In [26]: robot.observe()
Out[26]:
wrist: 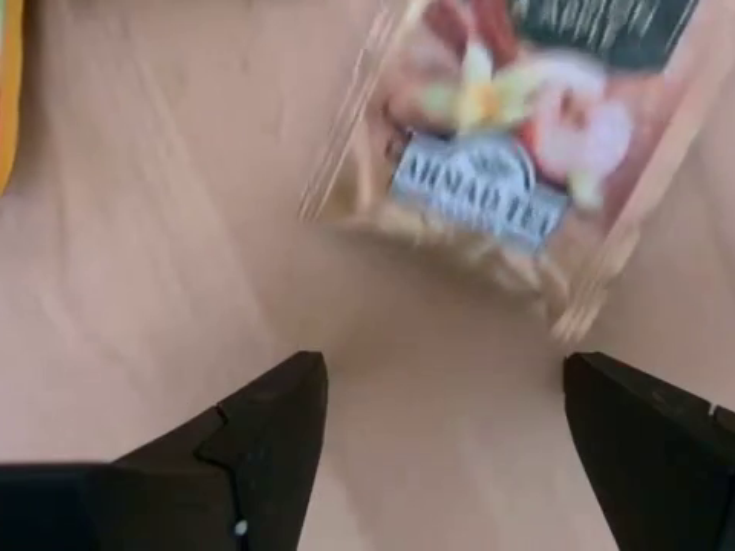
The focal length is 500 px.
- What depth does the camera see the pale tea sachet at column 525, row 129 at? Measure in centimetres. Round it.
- 9cm
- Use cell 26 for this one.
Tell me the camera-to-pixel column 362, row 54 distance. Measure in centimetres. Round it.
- 10cm
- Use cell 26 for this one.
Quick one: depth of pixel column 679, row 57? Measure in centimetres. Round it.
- 9cm
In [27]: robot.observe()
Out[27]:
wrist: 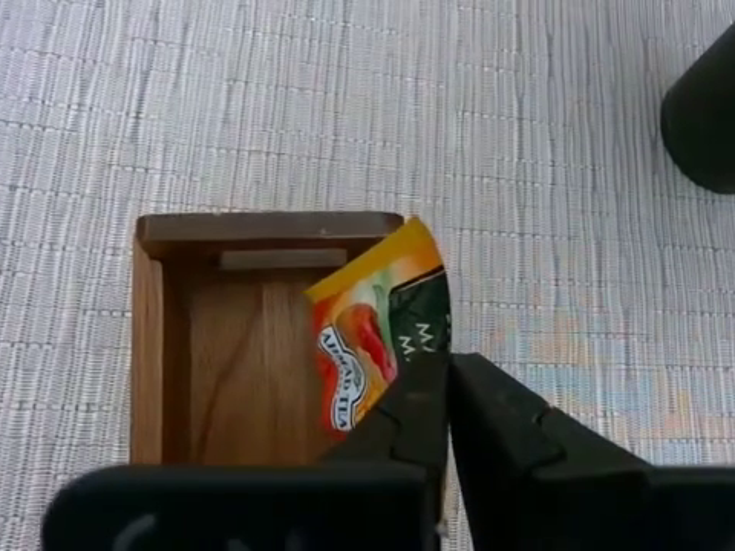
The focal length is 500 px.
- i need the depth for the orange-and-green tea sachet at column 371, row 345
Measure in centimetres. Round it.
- 12cm
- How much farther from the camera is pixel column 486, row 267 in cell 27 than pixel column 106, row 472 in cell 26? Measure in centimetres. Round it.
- 17cm
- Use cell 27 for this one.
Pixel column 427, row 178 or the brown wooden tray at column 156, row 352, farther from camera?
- pixel column 427, row 178
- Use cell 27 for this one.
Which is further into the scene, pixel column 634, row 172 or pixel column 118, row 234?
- pixel column 634, row 172
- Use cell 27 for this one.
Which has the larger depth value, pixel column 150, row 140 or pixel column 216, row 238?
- pixel column 150, row 140
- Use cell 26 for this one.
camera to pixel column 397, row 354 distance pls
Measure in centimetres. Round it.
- 11cm
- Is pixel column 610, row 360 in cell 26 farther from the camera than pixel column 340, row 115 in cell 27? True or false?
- false
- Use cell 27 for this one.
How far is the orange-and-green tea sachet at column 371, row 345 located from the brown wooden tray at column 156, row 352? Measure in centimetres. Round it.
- 6cm
